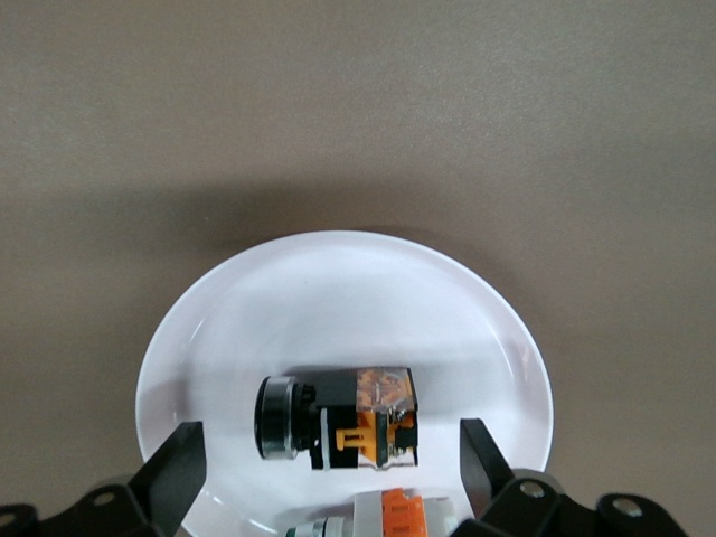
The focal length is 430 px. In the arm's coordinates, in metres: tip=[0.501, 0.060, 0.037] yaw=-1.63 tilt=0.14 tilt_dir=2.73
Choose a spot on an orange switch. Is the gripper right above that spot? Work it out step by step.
Orange switch: at (337, 420)
Where the gripper would land: (333, 415)
Error right in the image ~ 0.002 m
Error up in the image ~ -0.003 m
Image right, in the arm's axes = (cos(yaw), sin(yaw)) = (cos(-1.63), sin(-1.63)) = (-0.059, -0.998)
Image up, in the arm's axes = (-sin(yaw), cos(yaw)) = (0.998, -0.059)
Move = error right * image right + error up * image up = 0.002 * (-0.059, -0.998) + (-0.003) * (0.998, -0.059) = (-0.003, -0.002) m
New position = tip + move = (0.501, 0.060) + (-0.003, -0.002) = (0.498, 0.058) m
Length of the move = sqrt((-0.003)**2 + (-0.002)**2) = 0.004 m
Lined up (within 0.02 m)? 0.004 < 0.02, so yes
